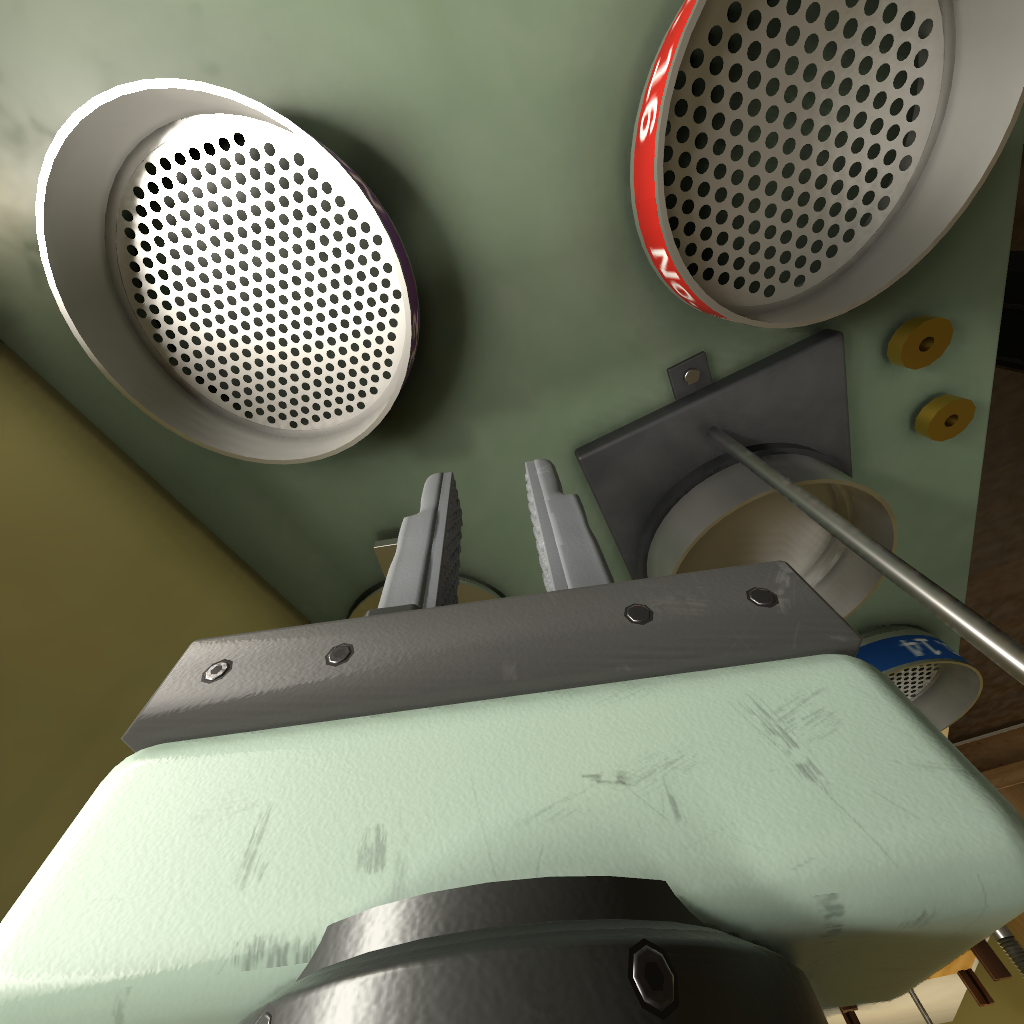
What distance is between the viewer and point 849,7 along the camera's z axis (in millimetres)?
188

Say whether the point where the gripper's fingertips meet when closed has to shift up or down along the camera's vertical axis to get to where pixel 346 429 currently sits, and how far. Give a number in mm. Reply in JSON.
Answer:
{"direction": "up", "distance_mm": 41}

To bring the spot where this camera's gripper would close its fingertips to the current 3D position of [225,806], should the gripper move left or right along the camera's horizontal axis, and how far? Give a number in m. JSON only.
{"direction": "left", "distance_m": 0.027}

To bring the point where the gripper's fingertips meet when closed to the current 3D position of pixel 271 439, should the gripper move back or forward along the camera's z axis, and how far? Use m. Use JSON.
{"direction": "forward", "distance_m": 0.086}

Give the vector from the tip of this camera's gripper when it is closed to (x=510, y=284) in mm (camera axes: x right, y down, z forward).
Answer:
(7, -117, 71)

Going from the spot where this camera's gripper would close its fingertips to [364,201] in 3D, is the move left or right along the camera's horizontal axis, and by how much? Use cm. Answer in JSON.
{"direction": "left", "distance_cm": 5.3}

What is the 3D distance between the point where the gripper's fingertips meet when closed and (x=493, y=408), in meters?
0.121

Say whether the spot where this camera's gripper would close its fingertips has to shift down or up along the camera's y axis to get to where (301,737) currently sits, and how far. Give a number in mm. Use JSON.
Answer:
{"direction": "down", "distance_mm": 40}

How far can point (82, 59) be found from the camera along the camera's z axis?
179mm

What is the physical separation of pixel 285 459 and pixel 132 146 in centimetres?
14.4

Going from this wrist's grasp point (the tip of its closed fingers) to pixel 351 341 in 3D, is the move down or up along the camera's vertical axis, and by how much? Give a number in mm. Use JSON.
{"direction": "up", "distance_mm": 85}

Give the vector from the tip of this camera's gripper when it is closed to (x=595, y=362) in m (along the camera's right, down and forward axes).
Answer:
(0.059, -0.083, 0.097)

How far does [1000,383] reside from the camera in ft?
3.575

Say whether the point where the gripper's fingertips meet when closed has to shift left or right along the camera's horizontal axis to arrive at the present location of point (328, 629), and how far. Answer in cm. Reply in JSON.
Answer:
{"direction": "left", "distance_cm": 2.6}

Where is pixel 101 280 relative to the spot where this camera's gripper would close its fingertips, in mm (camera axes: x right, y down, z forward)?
(-190, -102, 40)

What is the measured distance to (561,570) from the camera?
0.337 ft

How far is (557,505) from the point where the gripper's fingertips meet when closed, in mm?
43

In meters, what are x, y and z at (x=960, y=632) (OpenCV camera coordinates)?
(0.138, 0.037, 0.130)

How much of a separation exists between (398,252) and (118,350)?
15.0 centimetres

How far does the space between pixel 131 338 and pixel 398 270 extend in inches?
5.92
